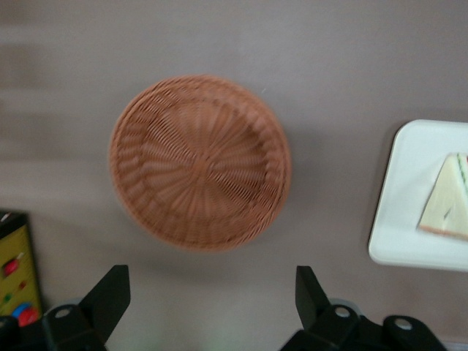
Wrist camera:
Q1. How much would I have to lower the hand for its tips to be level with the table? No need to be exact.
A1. I'd estimate 35 cm.

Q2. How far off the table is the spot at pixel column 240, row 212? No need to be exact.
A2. It's 2 cm up.

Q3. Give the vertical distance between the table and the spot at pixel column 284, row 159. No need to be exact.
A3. It's 6 cm up.

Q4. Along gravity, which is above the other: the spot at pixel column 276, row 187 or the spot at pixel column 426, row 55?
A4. It's the spot at pixel column 276, row 187.

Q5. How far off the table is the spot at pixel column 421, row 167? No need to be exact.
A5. Its height is 0 cm.

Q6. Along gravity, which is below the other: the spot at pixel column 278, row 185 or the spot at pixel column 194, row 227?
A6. The spot at pixel column 194, row 227 is lower.

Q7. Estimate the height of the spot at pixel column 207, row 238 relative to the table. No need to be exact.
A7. It's 4 cm up.

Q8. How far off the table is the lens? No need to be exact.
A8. The camera is at 49 cm.

